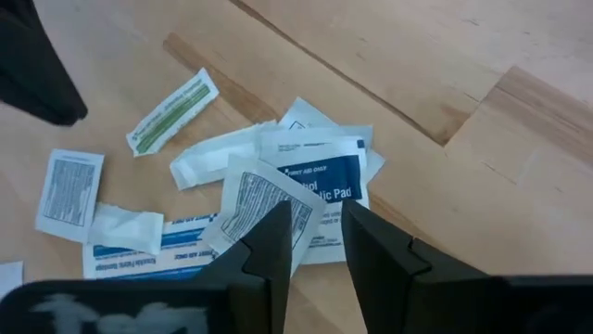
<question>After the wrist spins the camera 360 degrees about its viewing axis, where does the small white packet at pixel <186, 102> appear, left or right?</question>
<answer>left</answer>
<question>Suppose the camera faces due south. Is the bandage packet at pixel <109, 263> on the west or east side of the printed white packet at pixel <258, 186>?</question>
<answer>east</answer>
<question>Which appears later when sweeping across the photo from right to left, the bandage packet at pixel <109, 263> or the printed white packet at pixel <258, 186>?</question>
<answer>the bandage packet</answer>
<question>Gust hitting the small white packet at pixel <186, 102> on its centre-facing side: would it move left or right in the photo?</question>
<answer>left</answer>
